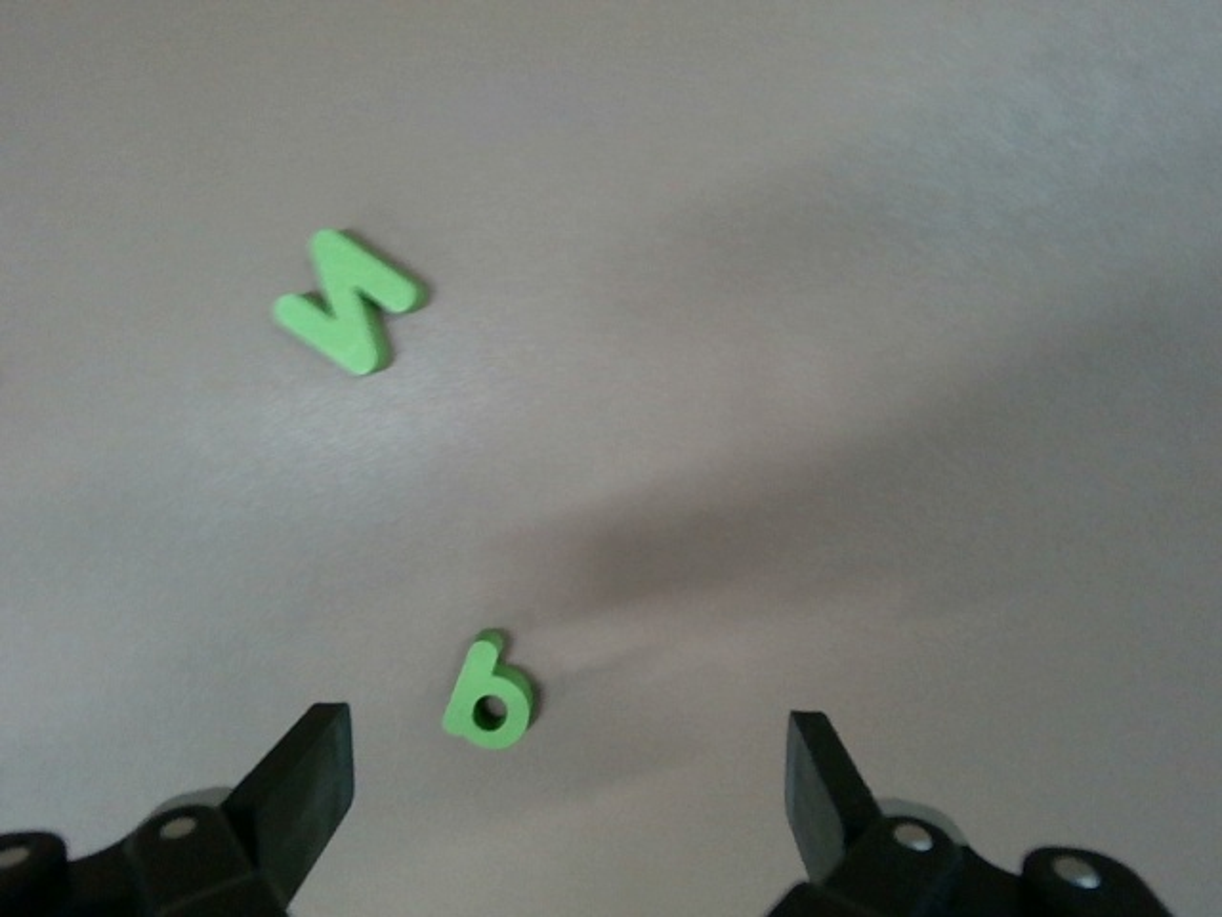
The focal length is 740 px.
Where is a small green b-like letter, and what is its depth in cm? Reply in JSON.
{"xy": [485, 679], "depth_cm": 21.8}
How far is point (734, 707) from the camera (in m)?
0.223
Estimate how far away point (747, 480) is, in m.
0.211
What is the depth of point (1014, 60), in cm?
18.7
